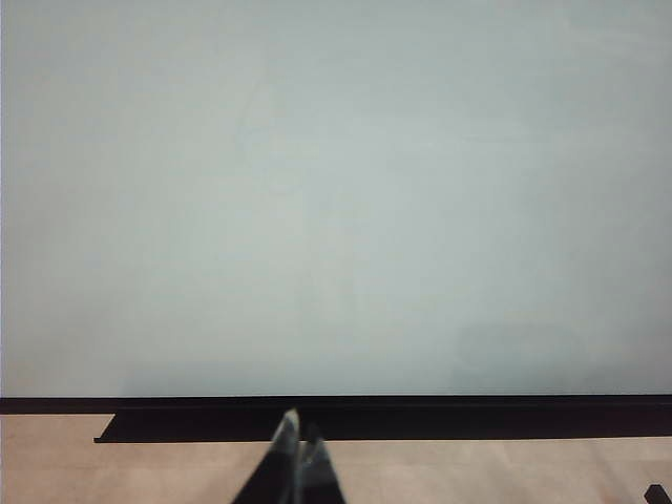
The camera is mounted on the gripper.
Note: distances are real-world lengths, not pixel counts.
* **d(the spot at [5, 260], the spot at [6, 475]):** 21.6 centimetres.
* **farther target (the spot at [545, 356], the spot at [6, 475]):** The spot at [545, 356].
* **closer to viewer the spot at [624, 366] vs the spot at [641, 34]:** The spot at [641, 34].
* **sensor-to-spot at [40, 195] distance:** 47.2 centimetres.
